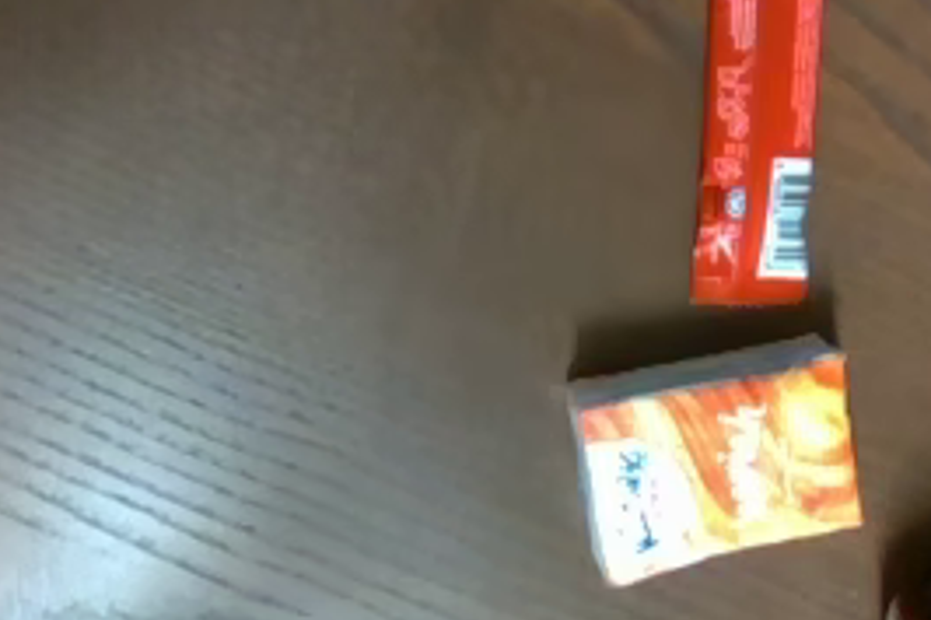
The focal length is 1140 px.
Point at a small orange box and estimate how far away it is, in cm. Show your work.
Position in the image: (712, 436)
Endpoints: (585, 486), (850, 435)
Apparent size = sqrt((850 - 585)^2 + (486 - 435)^2) = 270 px
Actual size: about 7.2 cm
Distance from the camera = focal length * actual size / apparent size = 1140 * 7.2 / 270 = 30.4 cm
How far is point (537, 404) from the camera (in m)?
0.318
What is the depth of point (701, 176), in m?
0.305
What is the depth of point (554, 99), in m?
0.298
